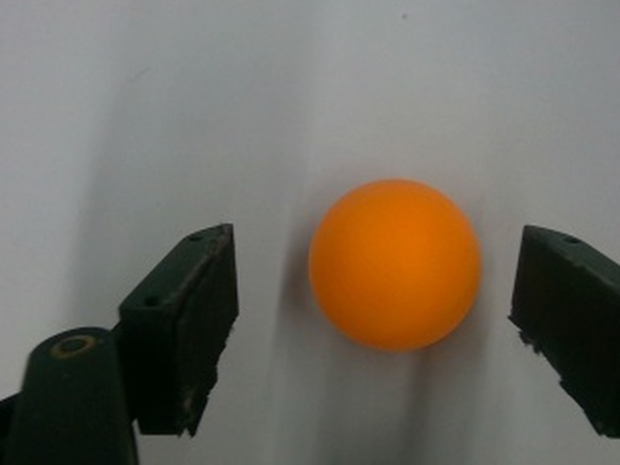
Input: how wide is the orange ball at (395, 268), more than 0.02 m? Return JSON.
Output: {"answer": true}
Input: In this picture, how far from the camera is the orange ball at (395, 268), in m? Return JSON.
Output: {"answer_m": 0.087}
